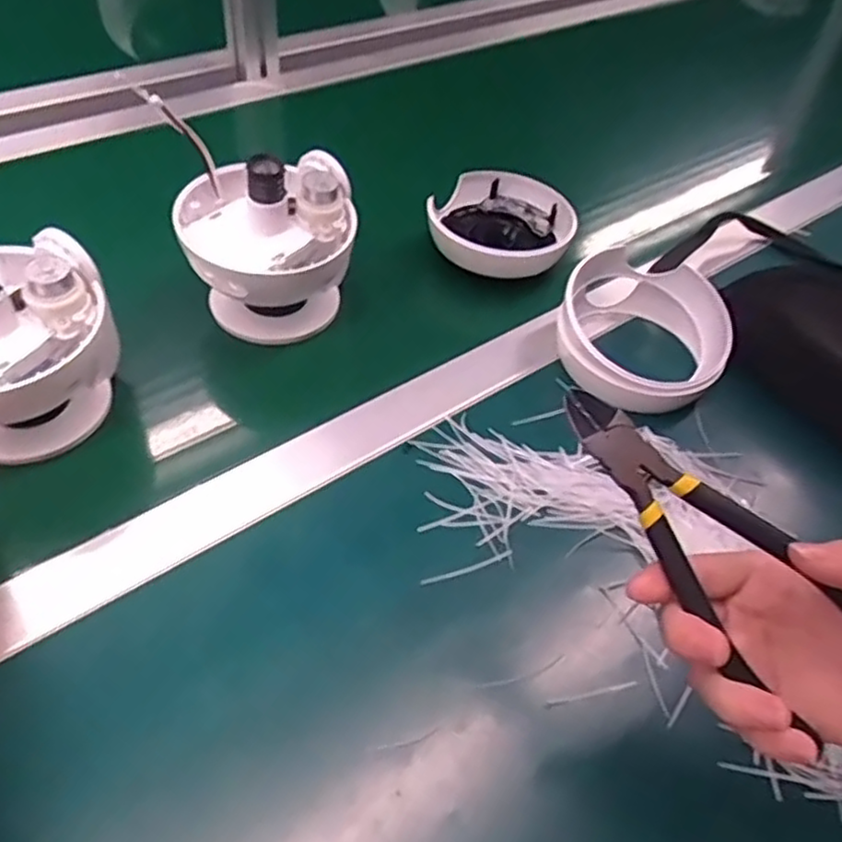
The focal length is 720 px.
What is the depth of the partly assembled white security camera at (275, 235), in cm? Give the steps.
Endpoints: (264, 154), (264, 345)
Physical size: about 12.8 cm
Size in pixels = 345 - 154 = 191 px
Depth = focal length * physical size / size in pixels = 720 * 12.8 / 191 = 48.3 cm
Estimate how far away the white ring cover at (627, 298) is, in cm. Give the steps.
Endpoints: (556, 332), (733, 332)
Physical size: about 12.4 cm
Size in pixels = 733 - 556 = 177 px
Depth = focal length * physical size / size in pixels = 720 * 12.4 / 177 = 50.4 cm
